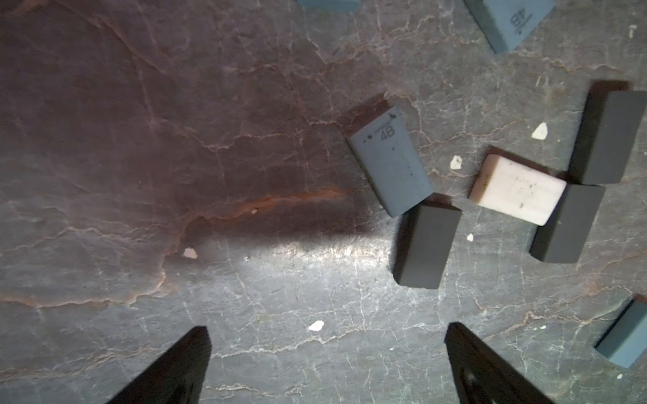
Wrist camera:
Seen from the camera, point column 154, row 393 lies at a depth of 2.7 in.
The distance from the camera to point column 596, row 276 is 6.3 in.
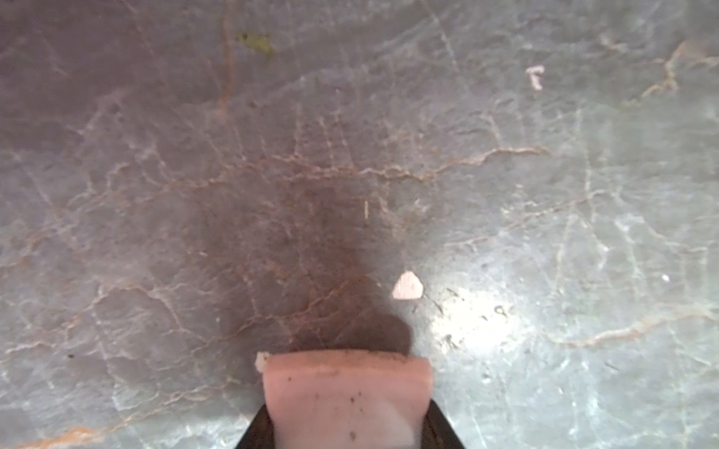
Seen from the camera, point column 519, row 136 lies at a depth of 3.4 in.
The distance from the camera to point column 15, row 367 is 3.8 in.
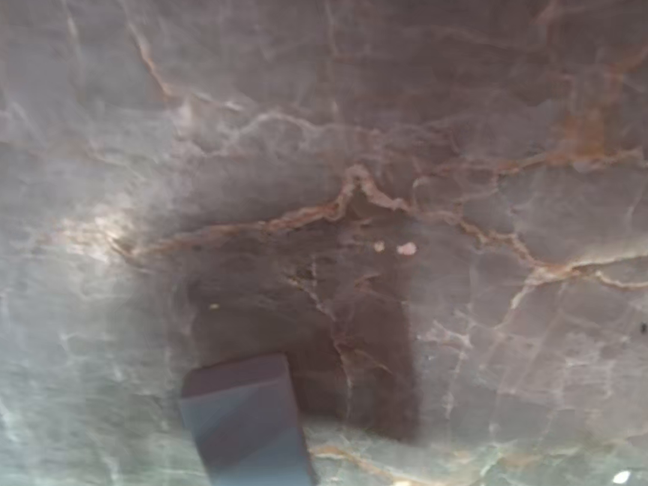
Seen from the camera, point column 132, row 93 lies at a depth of 2.9 in.
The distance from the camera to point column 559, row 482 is 4.7 in.
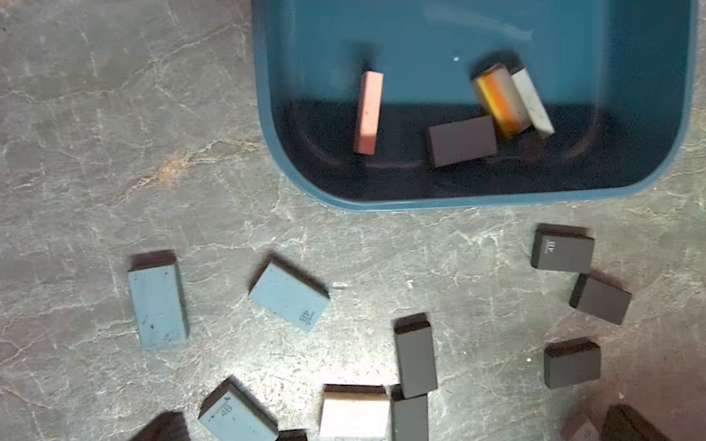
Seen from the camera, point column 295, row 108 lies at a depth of 10.1 in.
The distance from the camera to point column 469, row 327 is 12.0 in.
